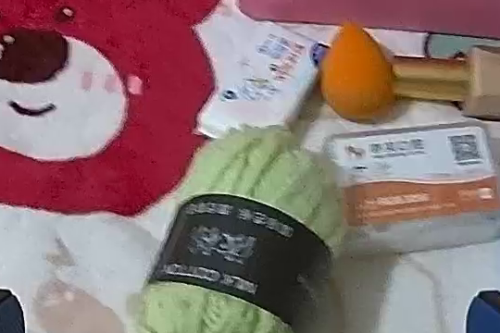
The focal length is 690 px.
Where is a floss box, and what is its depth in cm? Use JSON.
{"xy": [418, 191], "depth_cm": 31.9}
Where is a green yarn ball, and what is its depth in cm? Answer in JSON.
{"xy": [242, 255], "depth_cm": 27.3}
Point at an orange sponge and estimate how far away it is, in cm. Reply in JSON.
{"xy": [357, 75], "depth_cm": 35.5}
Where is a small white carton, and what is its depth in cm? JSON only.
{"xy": [265, 80], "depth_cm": 38.1}
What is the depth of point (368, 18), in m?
0.398
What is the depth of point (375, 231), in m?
0.312
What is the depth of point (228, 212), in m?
0.283
